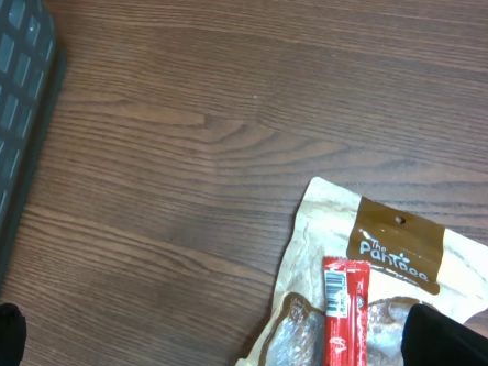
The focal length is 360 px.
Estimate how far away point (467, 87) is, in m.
0.308
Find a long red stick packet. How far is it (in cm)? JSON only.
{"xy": [345, 270], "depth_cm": 26.4}
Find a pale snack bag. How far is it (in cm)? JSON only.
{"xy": [433, 268], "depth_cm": 26.7}
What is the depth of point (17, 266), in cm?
33.5
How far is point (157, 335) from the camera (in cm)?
30.6
